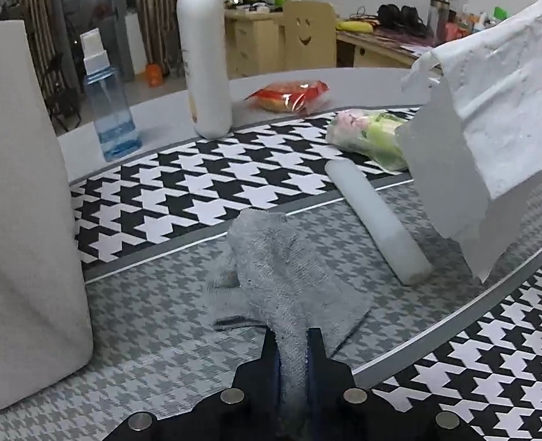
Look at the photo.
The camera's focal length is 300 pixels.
How far from the camera would you say point (430, 168) is? Report lengths in centimetres. Reply in plain English.
=> Relative to the camera, point (430, 168) sits at a depth of 9.1 centimetres.
What's the camera's distance to point (231, 378)? Report lengths in centimetres. Reply in plain English.
=> Measured from the camera, point (231, 378) is 11.5 centimetres away.
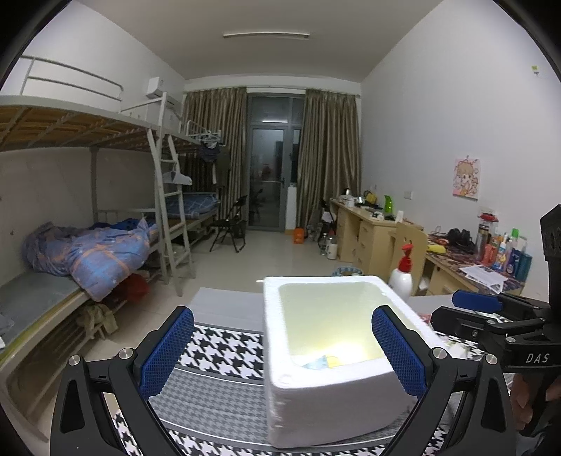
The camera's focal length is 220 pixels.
How far from the camera would you say point (251, 231) is? Report lengths in centimetres. Reply in plain English.
=> Relative to the camera, point (251, 231) sits at a depth of 398.1 centimetres.
What's the camera's distance to point (137, 106)? Report lengths in centimetres. Reply in plain English.
=> Measured from the camera, point (137, 106) is 140.1 centimetres away.
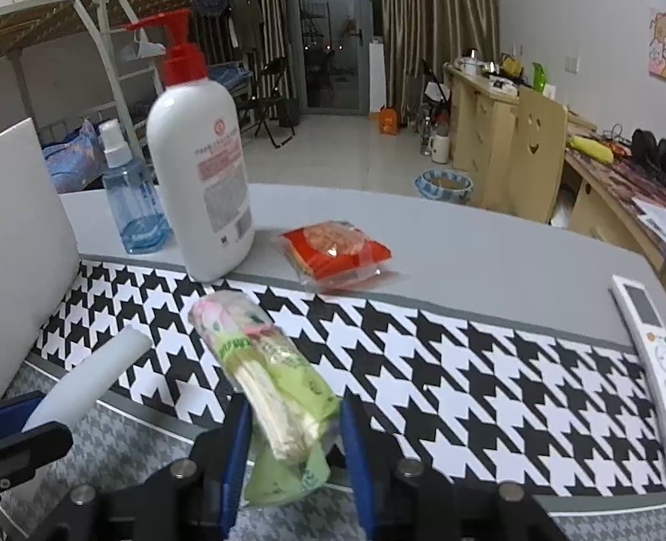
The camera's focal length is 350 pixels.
How far from the camera would you say point (134, 431) is? Report lengths in centimetres. Reply in plain English.
=> Relative to the camera, point (134, 431) sits at a depth of 15.3 centimetres.
What's the camera's distance to point (444, 296)? Report lengths in centimetres. Reply in plain English.
=> Measured from the camera, point (444, 296) is 23.9 centimetres away.
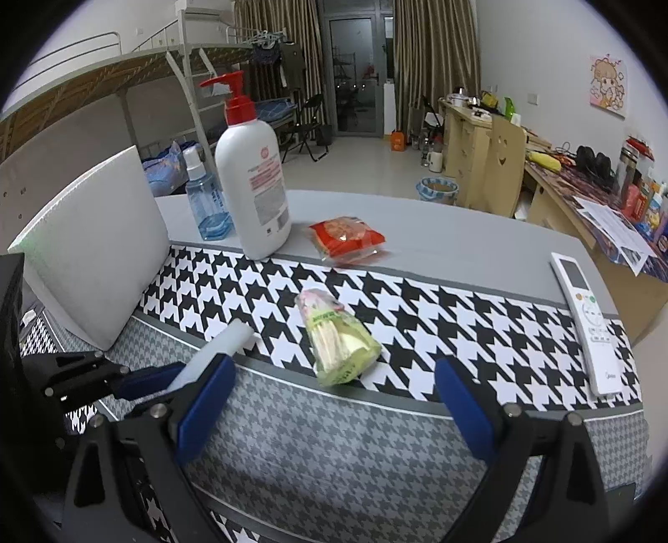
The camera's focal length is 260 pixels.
How far from the camera would you say point (308, 130) is? Report lengths in centimetres. Reply in plain English.
=> Relative to the camera, point (308, 130) sits at a depth of 258.7 centimetres.
What's the camera's distance to point (214, 221)? Report lengths in centimetres. Reply in plain English.
=> Measured from the camera, point (214, 221) is 29.9 centimetres away.
